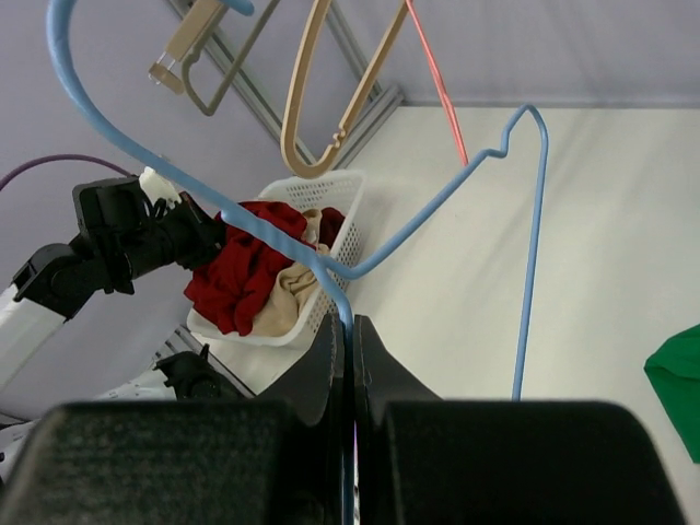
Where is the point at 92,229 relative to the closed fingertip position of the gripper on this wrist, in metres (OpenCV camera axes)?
(-0.296, -0.063, 0.332)

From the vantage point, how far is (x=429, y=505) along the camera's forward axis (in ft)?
0.096

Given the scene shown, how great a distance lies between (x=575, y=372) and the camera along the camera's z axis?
49.1 centimetres

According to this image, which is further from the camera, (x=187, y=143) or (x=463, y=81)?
(x=463, y=81)

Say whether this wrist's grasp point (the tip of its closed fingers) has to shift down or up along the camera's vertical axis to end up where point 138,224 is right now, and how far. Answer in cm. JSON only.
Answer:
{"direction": "up", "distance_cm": 7.1}

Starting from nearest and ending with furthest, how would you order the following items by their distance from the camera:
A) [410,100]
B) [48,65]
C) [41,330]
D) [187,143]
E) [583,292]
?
[41,330], [583,292], [48,65], [187,143], [410,100]

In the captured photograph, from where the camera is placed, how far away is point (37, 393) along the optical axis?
772mm

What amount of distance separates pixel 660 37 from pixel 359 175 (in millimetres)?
483

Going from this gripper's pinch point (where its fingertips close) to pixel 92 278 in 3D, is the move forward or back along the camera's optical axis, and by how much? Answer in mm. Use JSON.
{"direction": "forward", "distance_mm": 341}

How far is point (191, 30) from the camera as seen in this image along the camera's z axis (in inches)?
25.46

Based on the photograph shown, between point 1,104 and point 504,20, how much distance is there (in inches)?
31.50

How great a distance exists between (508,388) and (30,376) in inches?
31.65

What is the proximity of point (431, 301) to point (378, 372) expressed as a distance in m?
0.567

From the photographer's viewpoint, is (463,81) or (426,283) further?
(463,81)

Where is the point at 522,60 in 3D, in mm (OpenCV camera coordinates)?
(303, -373, 766)

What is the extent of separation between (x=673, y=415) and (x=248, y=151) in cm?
81.7

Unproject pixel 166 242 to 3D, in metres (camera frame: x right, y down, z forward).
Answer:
(-0.240, -0.032, 0.546)

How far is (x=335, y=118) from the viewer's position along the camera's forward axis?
3.404 feet

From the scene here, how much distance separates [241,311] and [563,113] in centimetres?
64.5

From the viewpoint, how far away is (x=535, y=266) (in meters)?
0.583

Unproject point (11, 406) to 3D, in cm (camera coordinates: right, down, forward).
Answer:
(-60.8, 24.7, 75.0)

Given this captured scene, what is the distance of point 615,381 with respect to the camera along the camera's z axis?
0.465m

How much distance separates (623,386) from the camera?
45.9cm

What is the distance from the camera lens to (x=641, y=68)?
65.2 centimetres

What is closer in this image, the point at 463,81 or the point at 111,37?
the point at 111,37

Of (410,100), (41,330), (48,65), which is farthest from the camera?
(410,100)

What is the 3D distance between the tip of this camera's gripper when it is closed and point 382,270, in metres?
0.588
